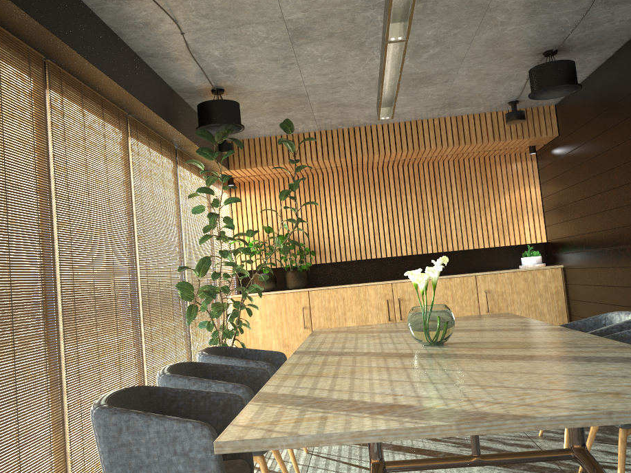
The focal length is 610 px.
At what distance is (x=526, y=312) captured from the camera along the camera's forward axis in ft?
28.9

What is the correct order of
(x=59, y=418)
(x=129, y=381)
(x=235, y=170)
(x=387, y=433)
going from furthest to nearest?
(x=235, y=170)
(x=129, y=381)
(x=59, y=418)
(x=387, y=433)

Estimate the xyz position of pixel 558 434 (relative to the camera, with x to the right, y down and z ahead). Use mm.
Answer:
(1929, 1570, 4866)

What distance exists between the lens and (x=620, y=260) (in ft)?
22.4

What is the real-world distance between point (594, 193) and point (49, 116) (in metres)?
6.11

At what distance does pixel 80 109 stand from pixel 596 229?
5.98m

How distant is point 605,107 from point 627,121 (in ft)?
1.89

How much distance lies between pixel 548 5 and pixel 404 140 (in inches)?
142

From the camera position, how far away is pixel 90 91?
190 inches

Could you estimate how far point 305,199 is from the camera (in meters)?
9.77

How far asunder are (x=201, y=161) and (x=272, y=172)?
1529 mm

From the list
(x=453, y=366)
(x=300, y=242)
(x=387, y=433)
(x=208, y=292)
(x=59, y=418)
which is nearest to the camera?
(x=387, y=433)

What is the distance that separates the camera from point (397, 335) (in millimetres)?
4580

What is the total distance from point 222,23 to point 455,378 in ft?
11.4

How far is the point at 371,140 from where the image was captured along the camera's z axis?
9.26 metres

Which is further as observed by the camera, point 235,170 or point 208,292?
point 235,170

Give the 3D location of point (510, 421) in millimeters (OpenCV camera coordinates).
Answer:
(585, 555, 1841)

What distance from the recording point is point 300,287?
30.4 ft

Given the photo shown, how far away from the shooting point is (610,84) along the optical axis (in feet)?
21.7

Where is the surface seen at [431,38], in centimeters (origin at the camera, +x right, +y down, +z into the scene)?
(106, -182, 558)

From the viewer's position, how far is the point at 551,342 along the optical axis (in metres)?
3.43

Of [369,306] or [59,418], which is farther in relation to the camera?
[369,306]

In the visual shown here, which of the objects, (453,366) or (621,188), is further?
(621,188)
